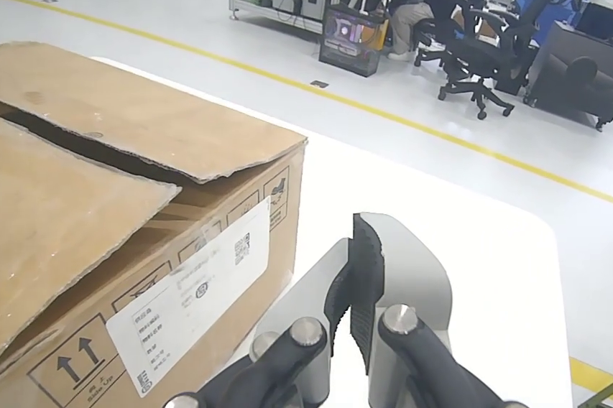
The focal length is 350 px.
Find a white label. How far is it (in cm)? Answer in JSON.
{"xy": [154, 331], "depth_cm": 18.0}
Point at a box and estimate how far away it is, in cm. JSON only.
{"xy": [103, 238], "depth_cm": 14.0}
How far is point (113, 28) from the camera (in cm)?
266.8
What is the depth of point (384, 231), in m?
0.107
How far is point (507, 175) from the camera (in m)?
2.025
